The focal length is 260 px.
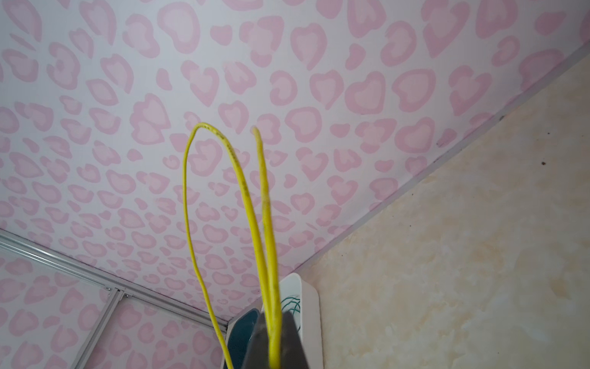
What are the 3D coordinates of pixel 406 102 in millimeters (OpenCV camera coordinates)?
(196, -137, 477)

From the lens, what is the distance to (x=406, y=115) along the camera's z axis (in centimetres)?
49.1

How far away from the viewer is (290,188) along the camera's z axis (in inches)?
23.49

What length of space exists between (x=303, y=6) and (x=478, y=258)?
1.401 feet

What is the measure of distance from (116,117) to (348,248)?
57.1 centimetres

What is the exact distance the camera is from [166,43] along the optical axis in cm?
42.3

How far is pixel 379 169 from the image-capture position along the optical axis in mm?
562

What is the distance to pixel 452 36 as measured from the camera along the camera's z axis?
41.5 centimetres

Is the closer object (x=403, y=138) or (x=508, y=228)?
(x=508, y=228)

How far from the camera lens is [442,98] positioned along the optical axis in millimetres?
472

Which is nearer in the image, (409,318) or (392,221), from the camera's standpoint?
(409,318)

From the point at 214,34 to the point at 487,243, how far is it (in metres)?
0.507

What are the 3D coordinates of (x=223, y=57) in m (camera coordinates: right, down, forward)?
(-0.126, -0.206, 0.434)

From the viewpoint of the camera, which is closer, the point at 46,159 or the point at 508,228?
the point at 508,228

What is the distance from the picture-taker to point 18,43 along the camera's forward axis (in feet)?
1.386

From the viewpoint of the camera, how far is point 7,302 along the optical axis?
2.107ft

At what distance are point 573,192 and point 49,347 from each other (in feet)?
3.707
